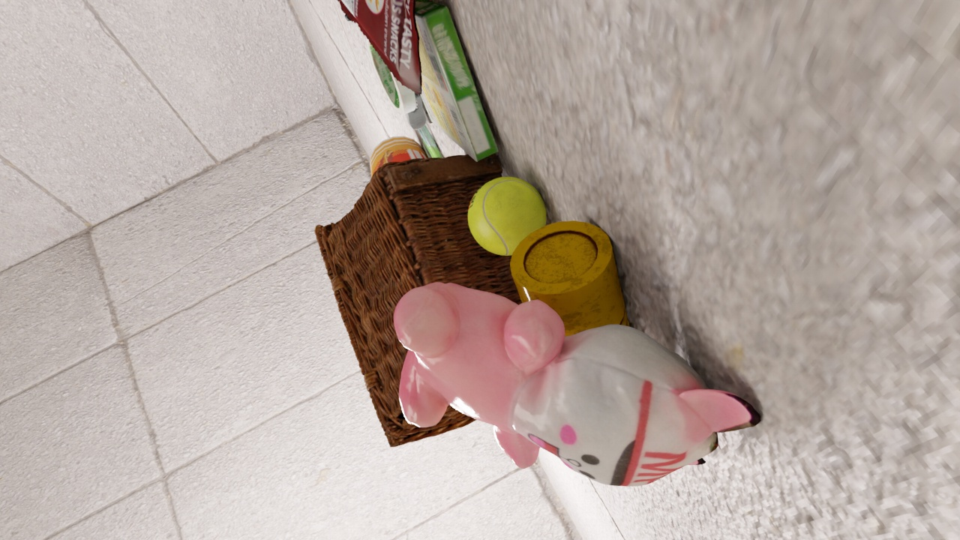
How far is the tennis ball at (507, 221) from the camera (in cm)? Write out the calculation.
Endpoints: (475, 241), (535, 188)
True span ≈ 6.7 cm
Apparent span = √((535 − 475)² + (241 − 188)²) = 80 px
Focal length ≈ 690 px
Distance from the camera = focal length × true span / apparent span = 690 × 6.7 / 80 = 57.8 cm
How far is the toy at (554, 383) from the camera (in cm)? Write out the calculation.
Endpoints: (393, 314), (757, 422)
True span ≈ 23.9 cm
Apparent span = √((757 − 393)² + (422 − 314)²) = 380 px
Distance from the camera = focal length × true span / apparent span = 690 × 23.9 / 380 = 43.4 cm
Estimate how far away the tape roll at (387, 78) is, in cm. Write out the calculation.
Endpoints: (370, 53), (418, 107)
True span ≈ 8.1 cm
Apparent span = √((418 − 370)² + (107 − 53)²) = 72 px
Distance from the camera = focal length × true span / apparent span = 690 × 8.1 / 72 = 77.6 cm
